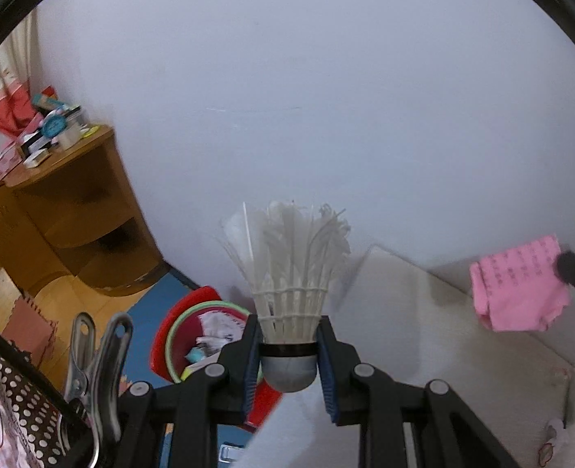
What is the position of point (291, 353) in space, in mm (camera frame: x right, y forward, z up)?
(2, 101, -52)

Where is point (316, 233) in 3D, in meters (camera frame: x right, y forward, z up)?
(0.013, 0.113, 0.000)

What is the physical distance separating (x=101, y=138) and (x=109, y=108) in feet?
0.402

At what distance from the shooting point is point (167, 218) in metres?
0.707

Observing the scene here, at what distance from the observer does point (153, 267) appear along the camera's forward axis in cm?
107.3

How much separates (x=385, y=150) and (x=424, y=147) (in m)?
0.038

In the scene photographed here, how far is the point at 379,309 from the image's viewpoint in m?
0.233

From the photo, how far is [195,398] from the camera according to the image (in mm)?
60

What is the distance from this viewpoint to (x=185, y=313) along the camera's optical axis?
53.1cm

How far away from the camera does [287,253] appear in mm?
110

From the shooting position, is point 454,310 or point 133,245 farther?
point 133,245

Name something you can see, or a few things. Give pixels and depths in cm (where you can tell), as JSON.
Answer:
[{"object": "crumpled pink printed paper", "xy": [517, 284]}, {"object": "worn shuttlecock", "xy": [291, 273], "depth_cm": 10.8}, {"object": "plain white wall", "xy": [336, 102], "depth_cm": 21.1}, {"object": "cluttered wooden shelf", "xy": [63, 208]}, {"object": "red trash bin", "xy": [198, 339], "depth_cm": 56.4}]

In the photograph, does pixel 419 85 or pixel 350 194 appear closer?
pixel 419 85

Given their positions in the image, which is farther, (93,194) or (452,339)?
(93,194)

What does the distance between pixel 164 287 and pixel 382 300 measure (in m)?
1.152

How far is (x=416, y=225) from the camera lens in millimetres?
239

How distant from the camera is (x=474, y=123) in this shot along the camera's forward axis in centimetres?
14.2

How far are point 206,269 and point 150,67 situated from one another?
611mm
